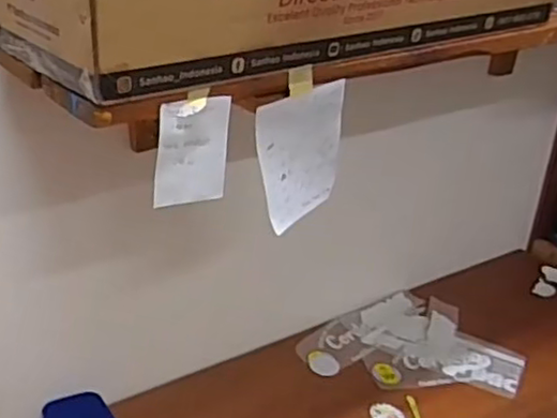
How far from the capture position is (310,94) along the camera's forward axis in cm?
72.9

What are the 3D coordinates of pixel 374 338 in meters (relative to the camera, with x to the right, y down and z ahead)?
(0.182, 0.253, 1.414)

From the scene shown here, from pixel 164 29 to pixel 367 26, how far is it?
0.800 feet

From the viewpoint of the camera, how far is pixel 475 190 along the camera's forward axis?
5.255ft

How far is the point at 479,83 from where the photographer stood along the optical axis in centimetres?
143.7

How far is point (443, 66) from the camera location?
1388 millimetres

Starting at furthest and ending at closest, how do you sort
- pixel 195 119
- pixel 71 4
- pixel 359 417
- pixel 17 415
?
1. pixel 359 417
2. pixel 17 415
3. pixel 195 119
4. pixel 71 4

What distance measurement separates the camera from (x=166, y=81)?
612 mm

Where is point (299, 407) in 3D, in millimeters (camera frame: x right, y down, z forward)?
(32, 340, 1208)

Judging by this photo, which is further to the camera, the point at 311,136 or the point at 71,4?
the point at 311,136

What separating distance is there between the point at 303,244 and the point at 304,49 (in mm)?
710

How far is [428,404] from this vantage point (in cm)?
125.6

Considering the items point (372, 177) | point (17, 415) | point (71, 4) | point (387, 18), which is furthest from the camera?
point (372, 177)

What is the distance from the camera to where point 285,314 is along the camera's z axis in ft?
4.53

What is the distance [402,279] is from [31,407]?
833 millimetres

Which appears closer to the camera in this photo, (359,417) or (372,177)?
(359,417)

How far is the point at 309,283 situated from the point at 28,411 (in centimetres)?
59.5

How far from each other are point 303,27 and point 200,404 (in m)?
0.73

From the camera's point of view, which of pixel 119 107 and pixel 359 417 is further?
pixel 359 417

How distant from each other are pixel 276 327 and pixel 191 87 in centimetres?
81.5

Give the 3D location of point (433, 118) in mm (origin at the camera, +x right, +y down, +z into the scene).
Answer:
(299, -180, 1433)

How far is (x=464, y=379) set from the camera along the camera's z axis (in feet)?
4.39

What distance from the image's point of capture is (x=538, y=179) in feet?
5.59
